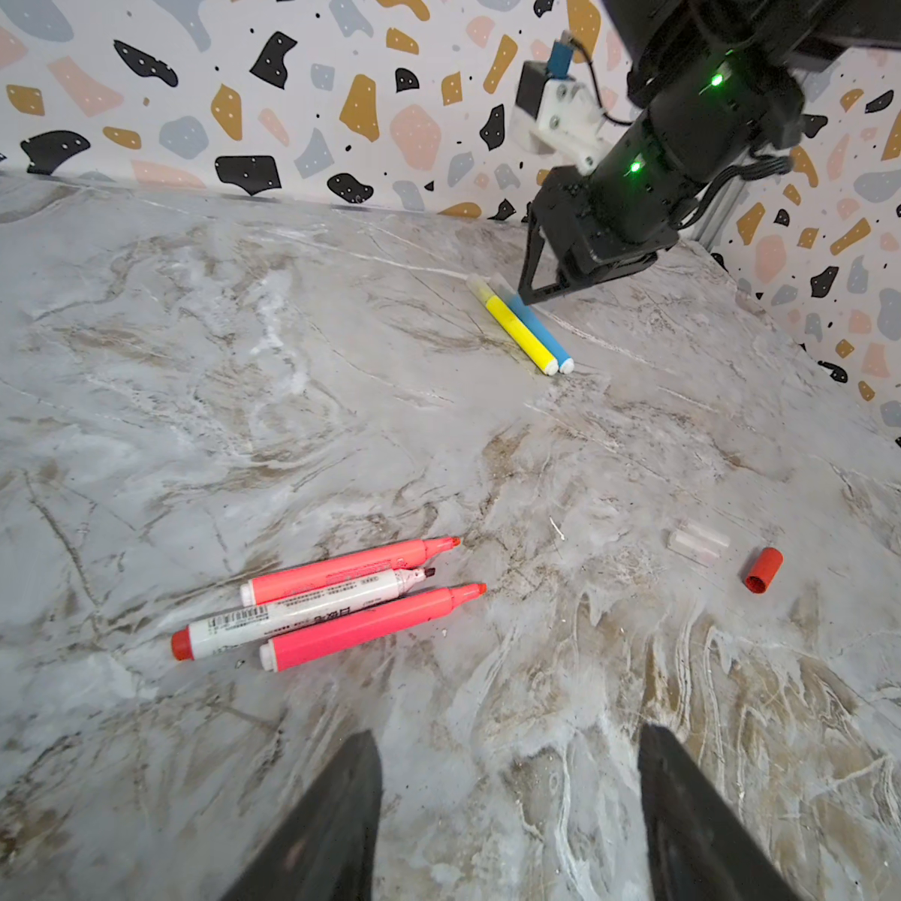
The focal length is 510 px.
Input: If the image were flipped so that left becomes right, which side of the red cap at pixel (x=763, y=570) would the white pen at pixel (x=302, y=613) be on, left or right?
Output: right
Input: To approach the white pen at pixel (x=302, y=613) from the side facing the red cap at pixel (x=763, y=570), do I come in from the left or right, in the camera view?
Output: right
Input: Suppose one were moved onto the camera's line of sight to the other, both keeping their distances. Which of the white pen at pixel (x=302, y=613) or the red cap at pixel (x=763, y=570) would do the blocking?
Output: the white pen
